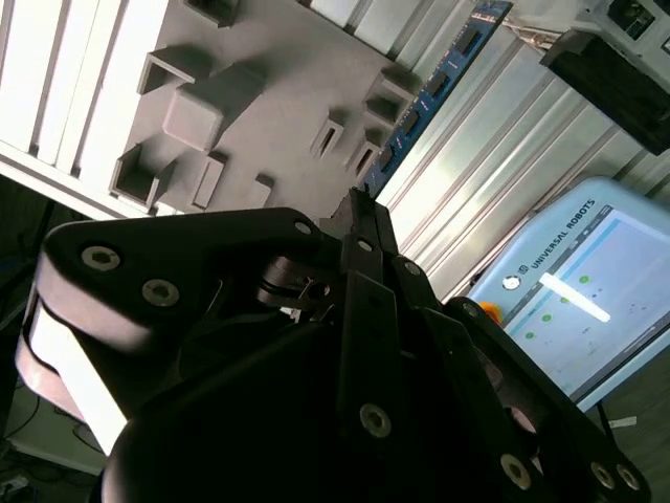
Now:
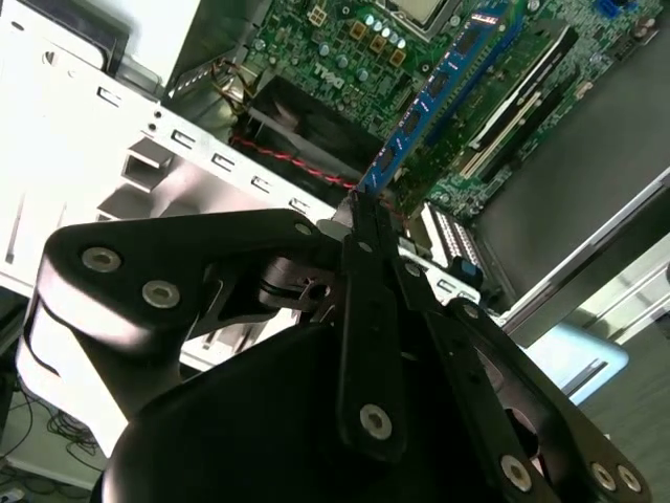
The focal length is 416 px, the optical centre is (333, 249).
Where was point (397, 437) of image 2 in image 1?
on the gripper
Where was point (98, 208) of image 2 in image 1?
[153, 52]
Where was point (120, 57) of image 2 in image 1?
out of view
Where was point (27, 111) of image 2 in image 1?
out of view
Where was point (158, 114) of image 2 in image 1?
out of view
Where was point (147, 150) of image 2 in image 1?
out of view
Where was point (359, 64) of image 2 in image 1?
out of view
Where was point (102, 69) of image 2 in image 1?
out of view
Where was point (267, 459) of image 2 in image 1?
on the gripper
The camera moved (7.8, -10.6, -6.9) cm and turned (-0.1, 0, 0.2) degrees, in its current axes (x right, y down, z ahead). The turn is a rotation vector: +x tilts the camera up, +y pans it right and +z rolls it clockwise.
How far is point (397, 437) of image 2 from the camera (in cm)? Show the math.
Match in image 1: it moves with the camera, so can't triangulate
Depth by eye ≈ 6.4 cm
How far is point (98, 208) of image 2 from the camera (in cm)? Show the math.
Match in image 1: (153, 52)
Lens distortion: small
With the camera's turn undone = (153, 52) rotated by (0.1, 0, -0.2) degrees = (152, 52)
Disparity in y = 52 - 208 = -156 px
Pixels from centre = 52 - 249 = -197 px
Depth = (focal length × move down - pixels from centre × move ahead) / disparity = (416 × (-10.6) - (-197) × (-6.9)) / (-156) = (-4409.6 - 1359.3) / (-156) = -5768.9 / (-156) = 37.0 cm
